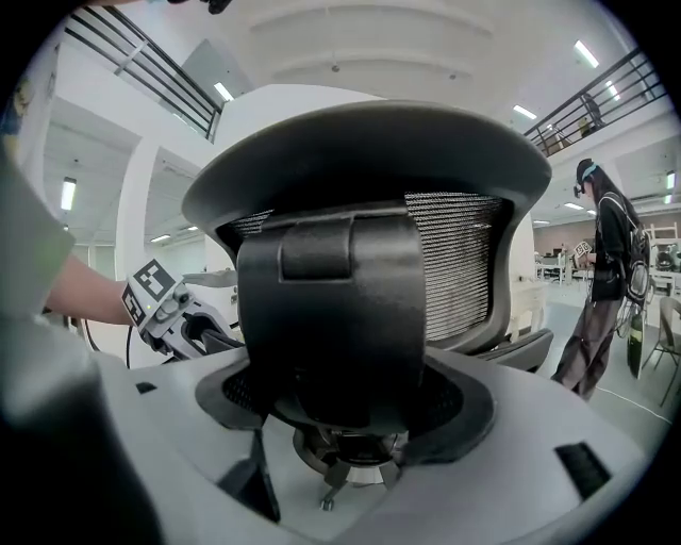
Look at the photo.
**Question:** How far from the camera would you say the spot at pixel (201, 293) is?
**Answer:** 92 centimeters

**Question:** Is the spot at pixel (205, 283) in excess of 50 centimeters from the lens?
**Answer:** Yep

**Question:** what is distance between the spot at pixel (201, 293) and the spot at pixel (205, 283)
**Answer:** 8 centimeters

